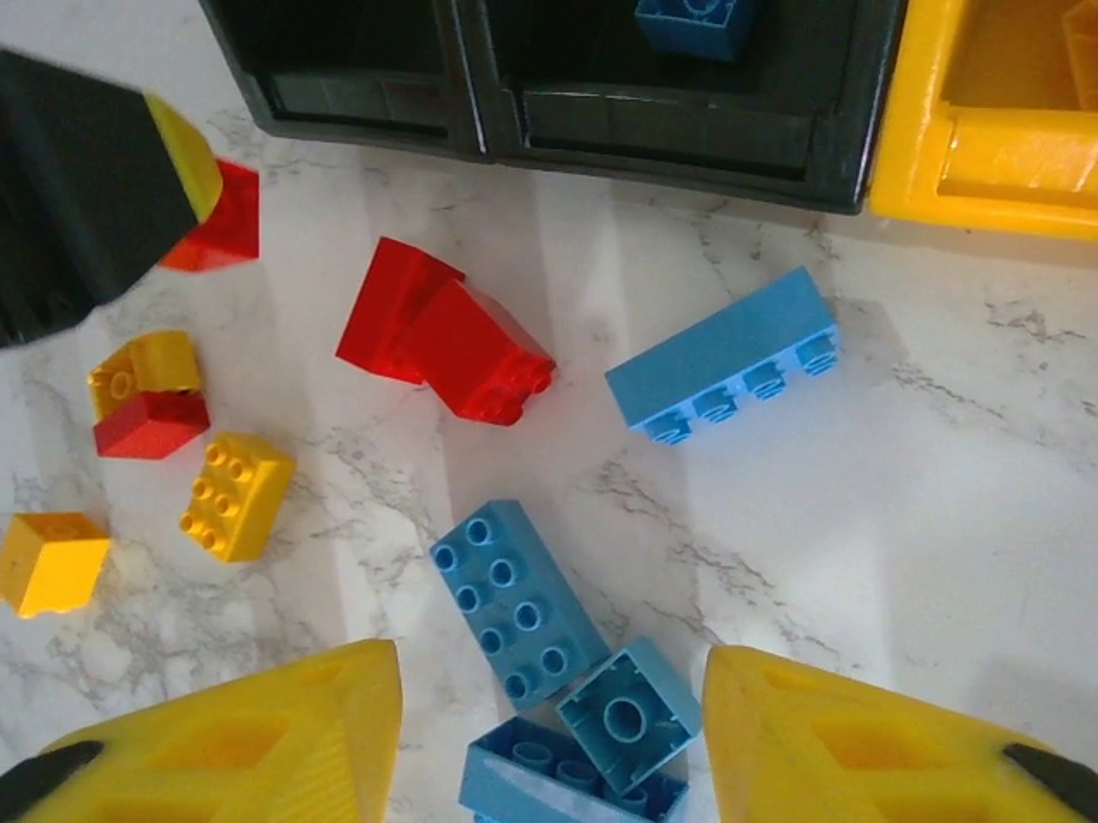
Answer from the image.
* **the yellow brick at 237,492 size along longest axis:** 5 centimetres
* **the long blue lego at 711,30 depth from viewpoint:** 21 centimetres
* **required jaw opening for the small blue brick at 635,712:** 4 centimetres
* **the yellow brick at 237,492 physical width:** 4 centimetres
